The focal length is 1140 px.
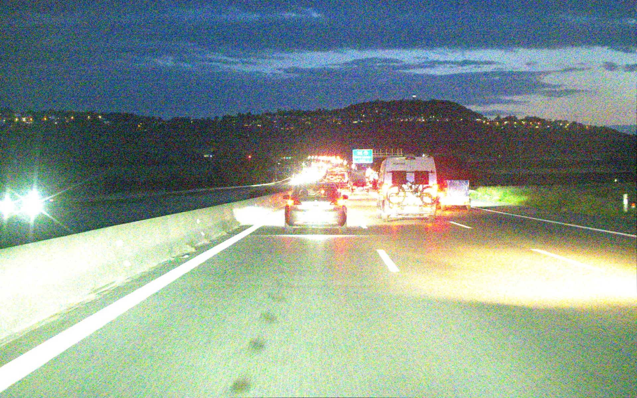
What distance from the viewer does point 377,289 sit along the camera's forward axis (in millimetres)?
15815

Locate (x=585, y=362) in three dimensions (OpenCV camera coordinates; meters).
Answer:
(2.27, 1.41, 9.62)

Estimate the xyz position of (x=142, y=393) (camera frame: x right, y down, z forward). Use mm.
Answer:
(-1227, 1396, 8026)

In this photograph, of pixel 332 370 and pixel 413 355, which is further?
pixel 413 355

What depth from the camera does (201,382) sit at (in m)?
8.57

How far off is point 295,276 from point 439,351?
7726 millimetres

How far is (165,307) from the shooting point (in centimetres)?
1346

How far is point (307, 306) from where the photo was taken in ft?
44.8

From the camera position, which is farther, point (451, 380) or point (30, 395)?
point (451, 380)

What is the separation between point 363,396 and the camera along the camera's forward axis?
26.4 ft

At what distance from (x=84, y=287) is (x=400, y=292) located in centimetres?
425

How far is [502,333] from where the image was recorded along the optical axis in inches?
445

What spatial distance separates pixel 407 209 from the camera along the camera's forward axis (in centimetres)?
4002

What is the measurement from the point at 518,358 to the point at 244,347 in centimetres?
243

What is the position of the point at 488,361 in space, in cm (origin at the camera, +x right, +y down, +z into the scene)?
(145, 139, 957)

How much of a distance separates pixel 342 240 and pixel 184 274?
10631 millimetres

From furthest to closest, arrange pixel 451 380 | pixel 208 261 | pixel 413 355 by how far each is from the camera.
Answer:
pixel 208 261
pixel 413 355
pixel 451 380

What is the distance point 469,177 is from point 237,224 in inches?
1024

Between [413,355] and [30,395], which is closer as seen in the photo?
[30,395]

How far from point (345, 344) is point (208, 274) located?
7808 millimetres

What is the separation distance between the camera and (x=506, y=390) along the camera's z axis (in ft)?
27.0

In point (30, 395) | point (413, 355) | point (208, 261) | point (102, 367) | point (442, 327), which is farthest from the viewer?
point (208, 261)

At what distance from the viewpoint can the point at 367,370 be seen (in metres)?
9.05
